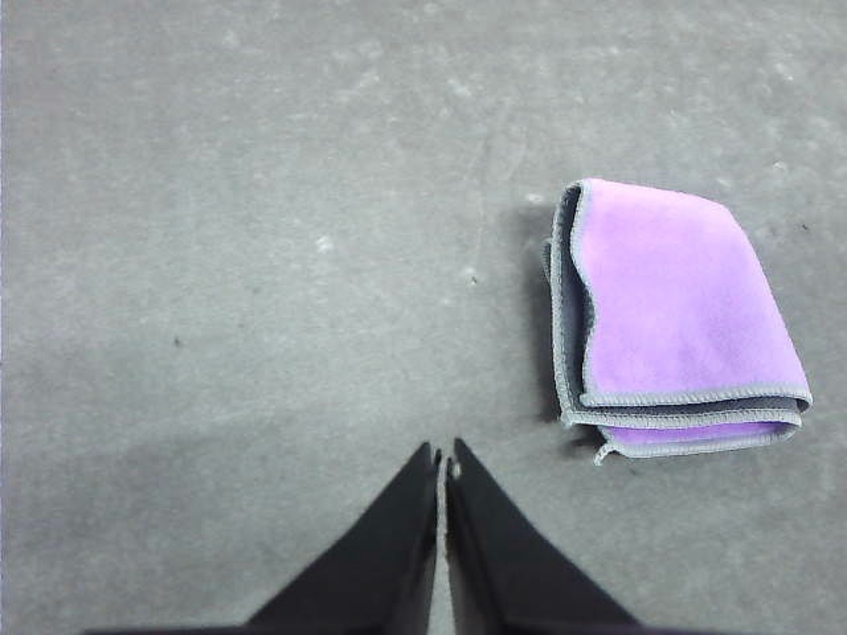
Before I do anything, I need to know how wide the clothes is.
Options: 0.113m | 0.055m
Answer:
0.113m
